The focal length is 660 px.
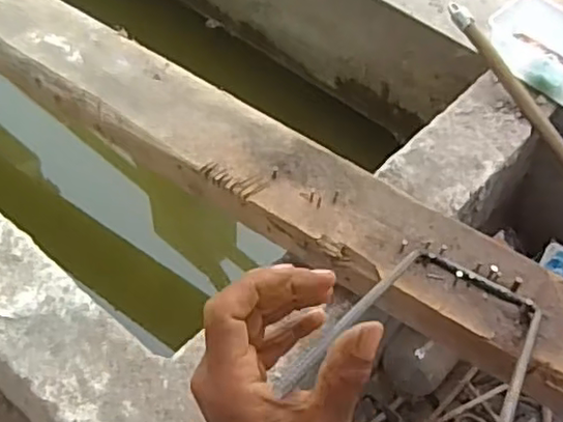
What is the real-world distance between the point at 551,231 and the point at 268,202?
1.693ft

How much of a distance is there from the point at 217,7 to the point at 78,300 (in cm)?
73.1

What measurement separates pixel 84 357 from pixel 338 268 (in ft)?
0.83

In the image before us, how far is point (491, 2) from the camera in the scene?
0.96 metres

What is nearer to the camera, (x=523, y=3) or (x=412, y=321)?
(x=412, y=321)

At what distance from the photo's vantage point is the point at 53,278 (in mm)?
657

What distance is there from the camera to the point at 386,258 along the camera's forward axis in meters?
0.63

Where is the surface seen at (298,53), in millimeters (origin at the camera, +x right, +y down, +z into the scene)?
(29, -270, 1145)

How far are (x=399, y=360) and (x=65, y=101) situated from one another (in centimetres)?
55.0

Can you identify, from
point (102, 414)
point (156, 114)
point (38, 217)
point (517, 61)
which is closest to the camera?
point (102, 414)

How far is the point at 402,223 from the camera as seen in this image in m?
0.65

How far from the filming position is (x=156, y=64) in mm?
766

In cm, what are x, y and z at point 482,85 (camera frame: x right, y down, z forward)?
(26.1, -16.2, 86.3)

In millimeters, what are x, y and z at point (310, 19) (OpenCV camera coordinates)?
(47, -307, 1071)

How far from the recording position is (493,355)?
585mm

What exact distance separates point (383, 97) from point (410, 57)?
0.317 ft

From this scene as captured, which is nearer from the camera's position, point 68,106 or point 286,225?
point 286,225

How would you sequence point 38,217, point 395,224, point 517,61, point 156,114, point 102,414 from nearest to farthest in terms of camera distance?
point 102,414 → point 395,224 → point 156,114 → point 517,61 → point 38,217

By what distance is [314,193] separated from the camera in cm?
66.7

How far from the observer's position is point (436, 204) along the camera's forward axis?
29.10 inches

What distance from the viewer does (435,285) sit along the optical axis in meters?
0.61

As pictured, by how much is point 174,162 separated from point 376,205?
0.711ft

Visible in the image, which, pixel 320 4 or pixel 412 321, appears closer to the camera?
pixel 412 321
